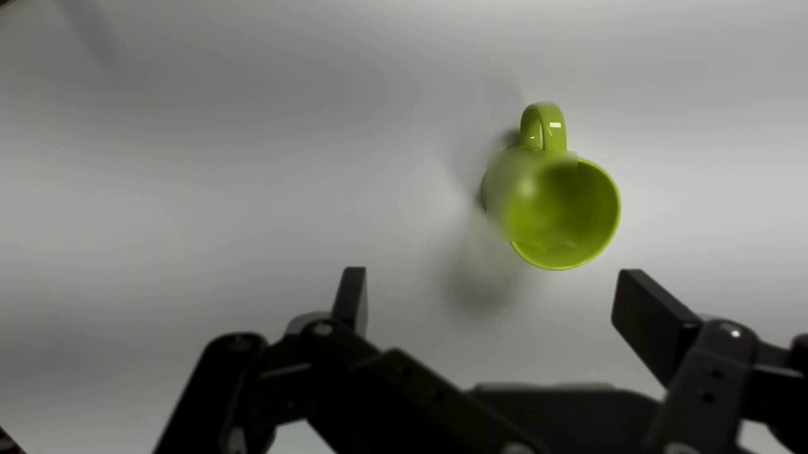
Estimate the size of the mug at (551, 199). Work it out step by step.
Physical size: about 11.1 cm
Opposite edges: (513, 147), (595, 257)
Size in pixels = sqrt((595 - 513)^2 + (257 - 147)^2) = 137 px
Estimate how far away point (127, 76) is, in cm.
38.5
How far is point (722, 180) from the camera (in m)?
0.435
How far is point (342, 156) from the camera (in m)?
0.412
